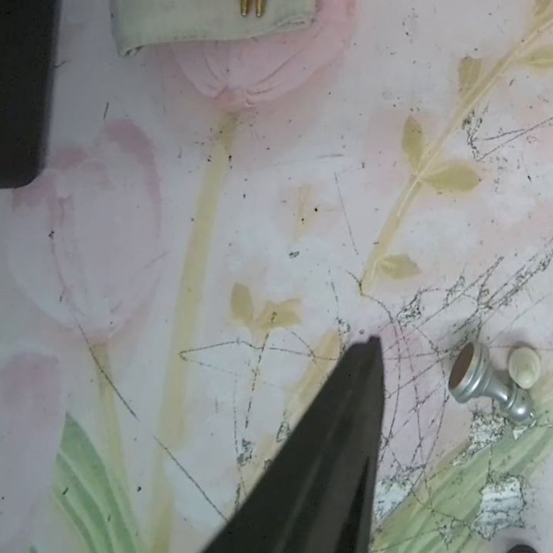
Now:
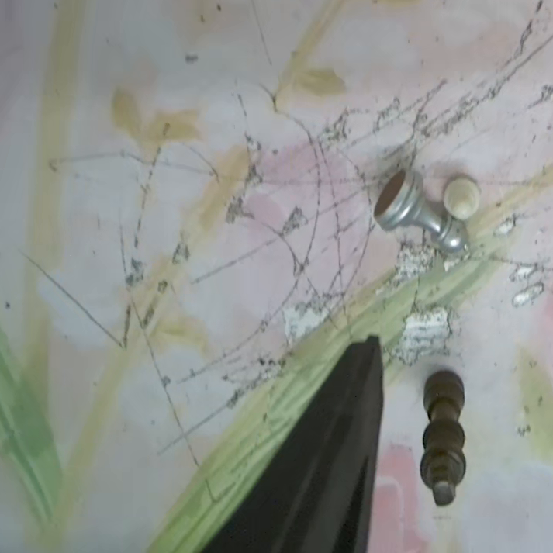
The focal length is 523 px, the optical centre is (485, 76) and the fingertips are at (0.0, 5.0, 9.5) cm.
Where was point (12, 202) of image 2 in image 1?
[149, 389]
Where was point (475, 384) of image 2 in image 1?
out of view
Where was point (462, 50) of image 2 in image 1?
[514, 229]
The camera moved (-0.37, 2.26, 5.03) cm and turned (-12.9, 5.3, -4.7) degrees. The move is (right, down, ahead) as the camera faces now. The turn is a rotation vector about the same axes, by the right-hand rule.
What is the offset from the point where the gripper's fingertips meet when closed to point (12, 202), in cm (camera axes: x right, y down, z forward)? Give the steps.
Match in image 1: (149, 389)
Lens distortion: small
Corrected for the turn = (149, 389) rotated by (12.9, -5.3, 4.7) degrees = (94, 232)
Parallax in x = 94 − 12 = 82 px
Pixels from centre = 94 − 485 = -391 px
Depth = (focal length × move right − pixels from centre × move ahead) ÷ parallax = (523 × (-0.37) − (-391) × 5.03) ÷ 82 = (-193.51 − (-1966.73)) ÷ 82 = 1773.22 ÷ 82 = 21.6 cm
Right of the camera ≈ -19.6 cm
Down from the camera ≈ 4.9 cm
Offset = (right, down, depth) − fingertips = (-19.6, 4.9, 21.6) − (0.0, 5.0, 9.5) = (-19.6, -0.1, 12.1) cm
Would closing now pinch that exact spot? no
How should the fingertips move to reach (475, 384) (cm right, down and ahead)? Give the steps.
Match in image 1: out of view, so can't triangulate
Estimated depth ≈ 23.1 cm
Right of the camera ≈ -0.4 cm
Down from the camera ≈ 12.8 cm
Offset = (right, down, depth) − fingertips = (-0.4, 12.8, 23.1) − (0.0, 5.0, 9.5) = (-0.4, 7.8, 13.6) cm
Would closing now pinch that exact spot? no
